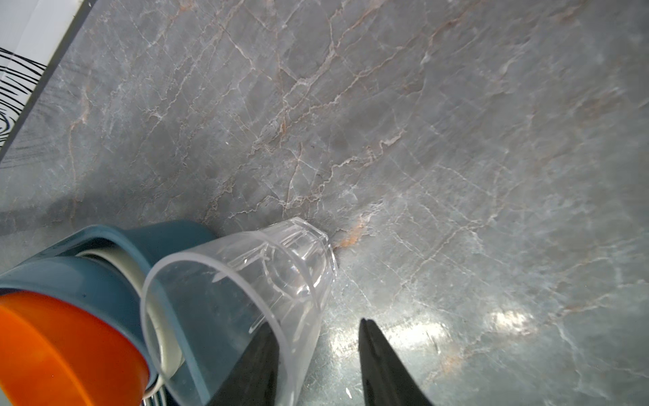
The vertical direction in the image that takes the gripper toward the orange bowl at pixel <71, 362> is down.
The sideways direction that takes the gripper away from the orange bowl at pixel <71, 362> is right.
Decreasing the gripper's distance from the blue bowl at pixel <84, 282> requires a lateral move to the left.
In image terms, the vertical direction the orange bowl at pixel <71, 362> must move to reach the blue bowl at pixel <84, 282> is up.
